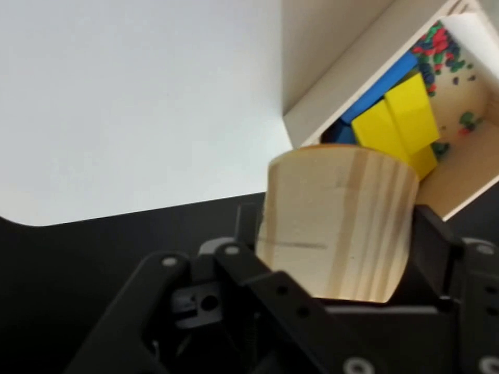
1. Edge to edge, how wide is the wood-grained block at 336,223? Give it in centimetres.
6.3
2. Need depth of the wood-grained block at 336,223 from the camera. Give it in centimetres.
16.1
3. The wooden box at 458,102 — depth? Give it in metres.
0.304
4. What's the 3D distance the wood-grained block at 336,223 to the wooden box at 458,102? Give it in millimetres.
208
